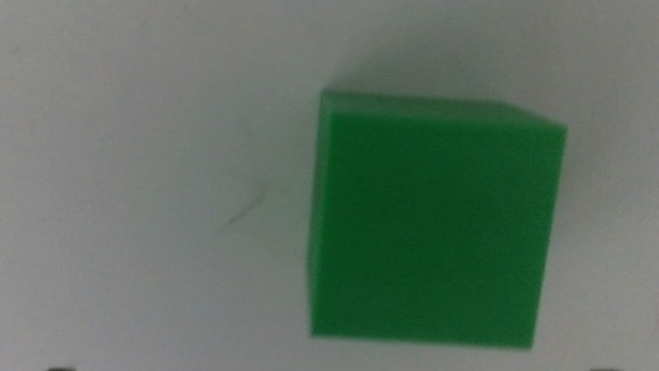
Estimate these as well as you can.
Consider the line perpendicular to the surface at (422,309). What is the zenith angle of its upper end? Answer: 2 degrees
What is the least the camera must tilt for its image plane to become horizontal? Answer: 12 degrees
